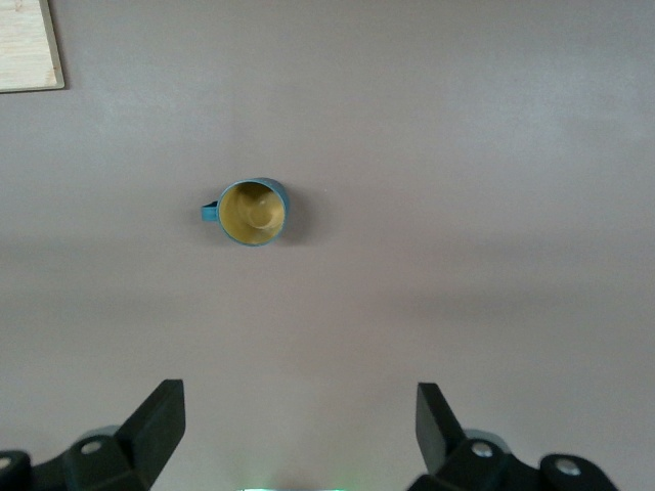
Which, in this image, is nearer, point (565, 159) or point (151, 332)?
point (565, 159)

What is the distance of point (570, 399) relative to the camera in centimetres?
64.3

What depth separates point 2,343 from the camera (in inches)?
23.94

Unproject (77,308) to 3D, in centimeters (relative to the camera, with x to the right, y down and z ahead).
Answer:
(-38.4, 9.3, 59.7)

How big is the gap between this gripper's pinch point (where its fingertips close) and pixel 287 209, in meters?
0.37

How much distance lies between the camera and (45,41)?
0.50 meters

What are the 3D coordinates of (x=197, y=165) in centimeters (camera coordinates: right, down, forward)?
(-18.5, -11.4, 55.0)

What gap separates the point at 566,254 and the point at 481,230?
0.14 metres

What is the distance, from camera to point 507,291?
1.963 feet

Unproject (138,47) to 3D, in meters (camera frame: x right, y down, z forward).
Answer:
(-0.251, -0.262, 0.514)

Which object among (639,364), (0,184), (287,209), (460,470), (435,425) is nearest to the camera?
(460,470)

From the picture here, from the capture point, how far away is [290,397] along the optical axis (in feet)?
2.09

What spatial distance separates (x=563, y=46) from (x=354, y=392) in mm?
579

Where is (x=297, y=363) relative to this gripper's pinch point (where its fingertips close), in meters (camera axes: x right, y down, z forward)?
(-0.041, 0.124, 0.459)

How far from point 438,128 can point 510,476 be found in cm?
50.5

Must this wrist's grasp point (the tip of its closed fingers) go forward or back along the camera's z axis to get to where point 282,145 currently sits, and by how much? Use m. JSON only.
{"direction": "forward", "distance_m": 0.382}

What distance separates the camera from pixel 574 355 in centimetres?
62.5

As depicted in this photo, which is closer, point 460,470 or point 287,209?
point 460,470

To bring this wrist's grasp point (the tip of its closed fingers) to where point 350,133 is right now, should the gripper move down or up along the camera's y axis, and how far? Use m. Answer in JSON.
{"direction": "up", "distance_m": 0.215}

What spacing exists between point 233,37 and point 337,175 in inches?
8.82

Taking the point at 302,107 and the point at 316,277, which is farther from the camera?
the point at 316,277

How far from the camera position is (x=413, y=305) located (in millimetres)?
602

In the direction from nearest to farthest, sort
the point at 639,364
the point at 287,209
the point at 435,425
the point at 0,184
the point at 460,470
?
1. the point at 460,470
2. the point at 435,425
3. the point at 287,209
4. the point at 0,184
5. the point at 639,364

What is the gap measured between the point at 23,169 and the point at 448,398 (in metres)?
0.72

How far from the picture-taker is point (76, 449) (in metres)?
0.10

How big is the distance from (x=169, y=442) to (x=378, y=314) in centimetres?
48.6

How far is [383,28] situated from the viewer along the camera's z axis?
511 millimetres
